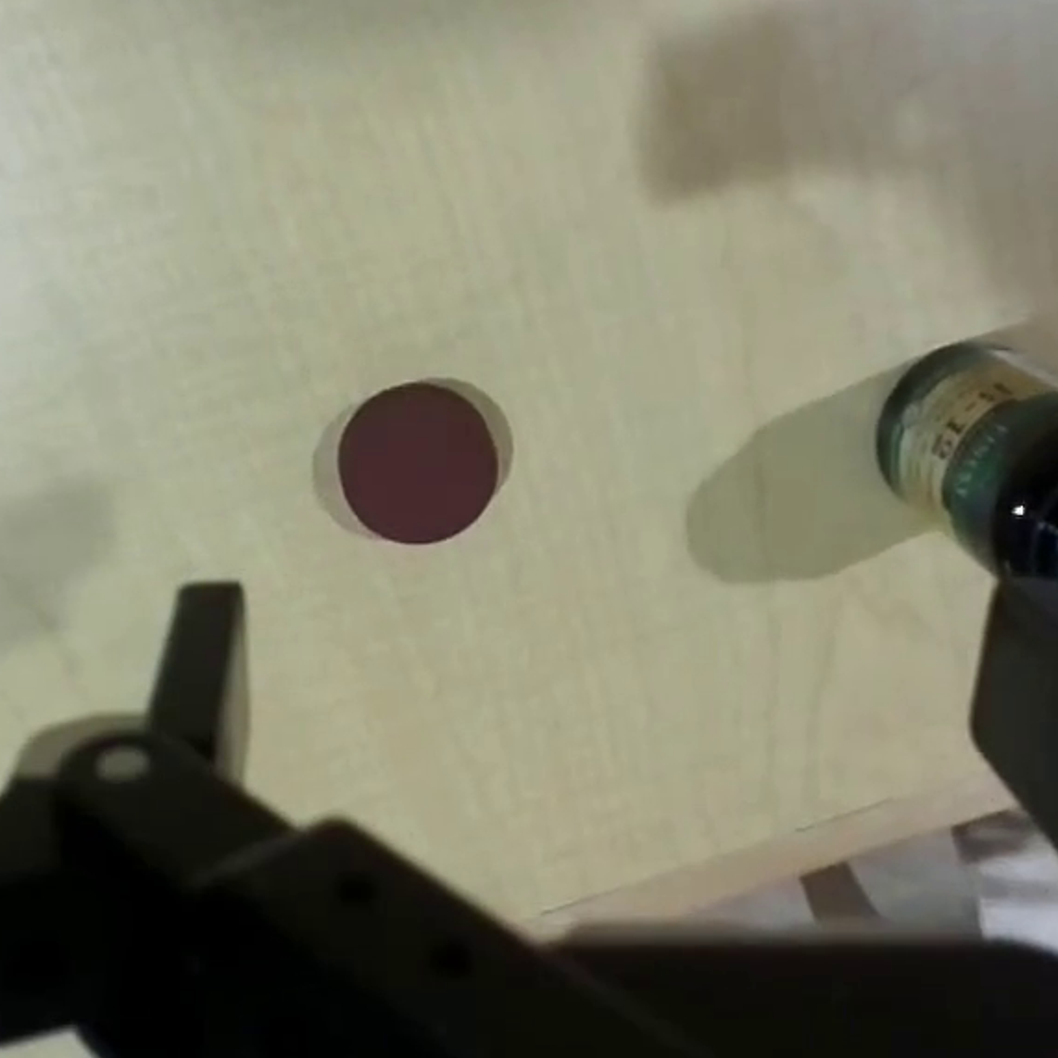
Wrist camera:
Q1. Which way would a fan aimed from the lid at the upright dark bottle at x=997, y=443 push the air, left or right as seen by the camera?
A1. Right.

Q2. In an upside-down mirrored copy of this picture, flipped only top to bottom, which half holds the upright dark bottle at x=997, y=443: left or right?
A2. Right.

